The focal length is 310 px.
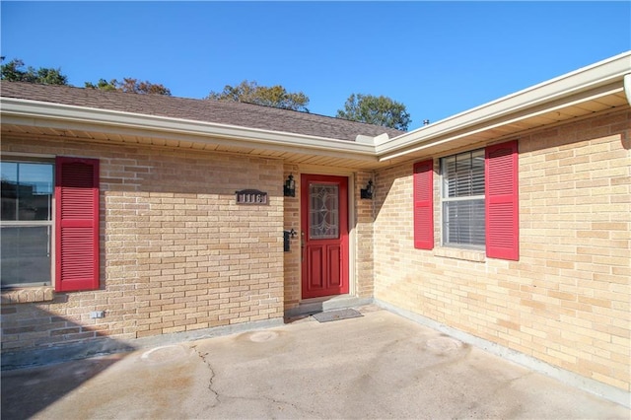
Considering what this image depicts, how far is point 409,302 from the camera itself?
5.09 metres

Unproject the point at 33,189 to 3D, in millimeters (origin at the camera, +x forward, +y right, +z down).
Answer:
(3611, -3256, -233)

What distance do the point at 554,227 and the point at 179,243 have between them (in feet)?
14.3

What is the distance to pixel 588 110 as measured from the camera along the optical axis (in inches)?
112

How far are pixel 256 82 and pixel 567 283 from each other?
2207 centimetres

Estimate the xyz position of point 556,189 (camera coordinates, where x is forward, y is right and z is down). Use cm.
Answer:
(318, 244, -20)

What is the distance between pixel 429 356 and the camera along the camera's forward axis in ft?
12.1

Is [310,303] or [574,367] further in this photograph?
[310,303]

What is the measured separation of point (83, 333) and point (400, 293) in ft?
14.7

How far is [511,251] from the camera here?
3.57 meters

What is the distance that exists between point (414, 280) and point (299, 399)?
2.86 m

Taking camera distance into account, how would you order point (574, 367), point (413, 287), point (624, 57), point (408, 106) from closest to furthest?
point (624, 57)
point (574, 367)
point (413, 287)
point (408, 106)

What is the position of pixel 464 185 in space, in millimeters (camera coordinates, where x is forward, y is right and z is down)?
(4328, 2063, -334)

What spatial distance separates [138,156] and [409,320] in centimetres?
460

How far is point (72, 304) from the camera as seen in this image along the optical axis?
3.65 meters

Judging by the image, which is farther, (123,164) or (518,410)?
(123,164)

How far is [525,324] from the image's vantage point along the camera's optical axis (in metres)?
3.43

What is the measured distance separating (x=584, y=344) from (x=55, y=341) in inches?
218

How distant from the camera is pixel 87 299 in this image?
371cm

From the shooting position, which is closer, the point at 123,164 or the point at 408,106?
the point at 123,164

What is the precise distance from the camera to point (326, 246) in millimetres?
5758

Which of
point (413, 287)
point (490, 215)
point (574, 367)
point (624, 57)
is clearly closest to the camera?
point (624, 57)

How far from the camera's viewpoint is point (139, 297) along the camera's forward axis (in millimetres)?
3939
